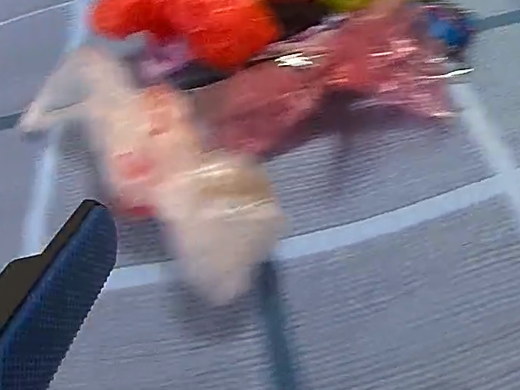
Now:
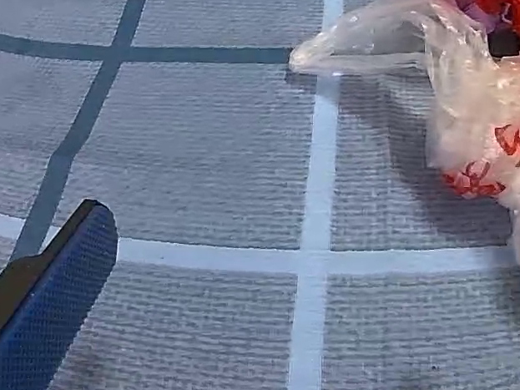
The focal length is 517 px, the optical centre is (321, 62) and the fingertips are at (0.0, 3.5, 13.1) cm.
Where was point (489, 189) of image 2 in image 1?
[140, 210]
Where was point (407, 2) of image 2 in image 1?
[81, 55]
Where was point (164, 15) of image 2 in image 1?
out of view
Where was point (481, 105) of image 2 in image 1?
[118, 138]
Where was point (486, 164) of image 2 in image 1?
[121, 190]
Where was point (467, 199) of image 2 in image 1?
[135, 222]
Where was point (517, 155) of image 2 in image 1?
[141, 178]
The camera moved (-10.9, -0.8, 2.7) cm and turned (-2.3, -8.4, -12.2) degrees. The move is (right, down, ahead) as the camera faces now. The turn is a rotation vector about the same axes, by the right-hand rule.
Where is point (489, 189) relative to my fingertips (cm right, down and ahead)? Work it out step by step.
Same point in image 1: (140, 210)
Lens distortion: too large to triangulate
Depth ≈ 16.6 cm
Right of the camera ≈ 5.7 cm
Down from the camera ≈ 4.3 cm
Offset = (right, down, depth) - fingertips = (5.7, 4.3, 16.6) - (0.0, 3.5, 13.1) = (5.7, 0.8, 3.5) cm
Is that point where the fingertips would close? no
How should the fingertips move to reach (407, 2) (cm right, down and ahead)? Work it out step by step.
Same point in image 1: (81, 55)
Lens distortion: too large to triangulate
Depth ≈ 20.4 cm
Right of the camera = (x - centre x) · depth / focal length = (407 - 321) · 20.4 / 517 = 3.4 cm
Down from the camera = (y - centre y) · depth / focal length = (2 - 62) · 20.4 / 517 = -2.4 cm
Offset = (right, down, depth) - fingertips = (3.4, -2.4, 20.4) - (0.0, 3.5, 13.1) = (3.4, -5.9, 7.3) cm
Is that point where the fingertips would close? no
